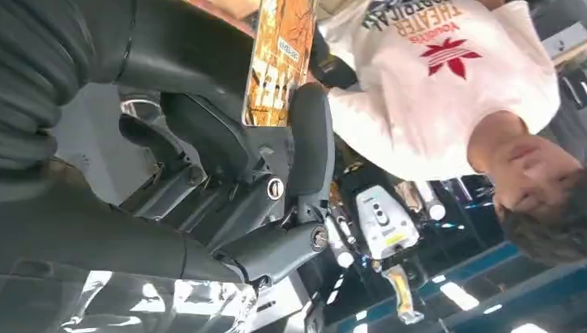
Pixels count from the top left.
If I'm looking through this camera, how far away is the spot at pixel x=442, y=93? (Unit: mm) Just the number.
763

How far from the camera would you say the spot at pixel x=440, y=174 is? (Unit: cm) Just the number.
79.7

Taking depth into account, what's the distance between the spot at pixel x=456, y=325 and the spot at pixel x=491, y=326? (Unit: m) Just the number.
0.295

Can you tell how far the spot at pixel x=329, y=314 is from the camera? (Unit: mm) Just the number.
4826

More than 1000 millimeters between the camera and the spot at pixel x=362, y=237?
Yes

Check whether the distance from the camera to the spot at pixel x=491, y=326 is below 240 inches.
Yes

